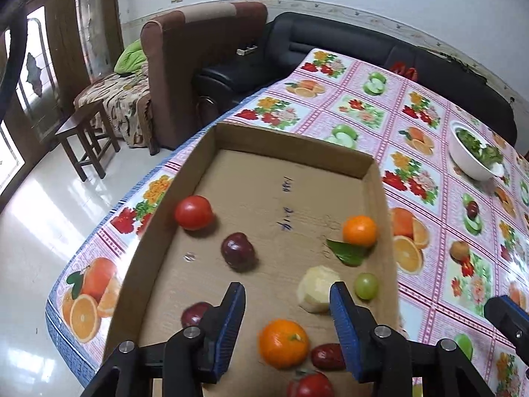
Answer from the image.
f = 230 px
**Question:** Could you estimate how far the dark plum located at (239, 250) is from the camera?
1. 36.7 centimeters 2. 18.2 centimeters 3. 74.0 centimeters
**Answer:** 2

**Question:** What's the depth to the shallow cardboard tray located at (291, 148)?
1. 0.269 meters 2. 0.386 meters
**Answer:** 1

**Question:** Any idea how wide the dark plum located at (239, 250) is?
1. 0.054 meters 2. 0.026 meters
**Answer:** 2

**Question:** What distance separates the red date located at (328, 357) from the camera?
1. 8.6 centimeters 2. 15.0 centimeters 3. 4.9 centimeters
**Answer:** 2

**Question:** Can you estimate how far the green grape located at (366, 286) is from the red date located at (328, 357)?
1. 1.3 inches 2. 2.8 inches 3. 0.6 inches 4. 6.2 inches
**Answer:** 2

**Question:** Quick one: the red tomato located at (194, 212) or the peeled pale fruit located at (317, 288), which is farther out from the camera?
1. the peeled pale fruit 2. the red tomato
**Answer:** 2

